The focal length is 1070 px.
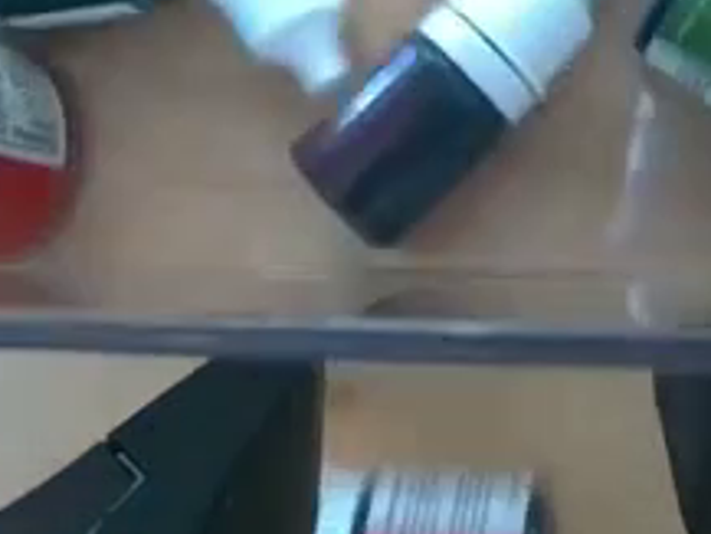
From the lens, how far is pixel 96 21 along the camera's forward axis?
0.171 meters

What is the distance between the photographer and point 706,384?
9.5 cm

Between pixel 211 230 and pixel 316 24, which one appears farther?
pixel 211 230

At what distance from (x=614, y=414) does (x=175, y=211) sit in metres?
0.072

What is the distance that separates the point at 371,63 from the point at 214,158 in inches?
1.12

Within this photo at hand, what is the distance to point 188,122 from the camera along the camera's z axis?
166 mm

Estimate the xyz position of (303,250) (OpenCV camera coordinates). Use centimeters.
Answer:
(-0.8, -0.3, 15.9)

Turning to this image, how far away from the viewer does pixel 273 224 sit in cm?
16.1

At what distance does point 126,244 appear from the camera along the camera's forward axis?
16.8 cm

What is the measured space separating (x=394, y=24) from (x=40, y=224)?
0.199 ft

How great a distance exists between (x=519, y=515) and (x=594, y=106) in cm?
5.6

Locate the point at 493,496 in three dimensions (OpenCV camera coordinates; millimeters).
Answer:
(17, 28, 136)

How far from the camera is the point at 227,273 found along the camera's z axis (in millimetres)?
162

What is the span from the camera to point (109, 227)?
16.9 cm

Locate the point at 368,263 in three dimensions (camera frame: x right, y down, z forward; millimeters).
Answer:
(2, -1, 156)

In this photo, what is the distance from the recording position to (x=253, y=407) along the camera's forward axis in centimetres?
8.2

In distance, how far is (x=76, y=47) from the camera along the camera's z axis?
171 mm

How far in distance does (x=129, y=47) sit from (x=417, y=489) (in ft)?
0.271
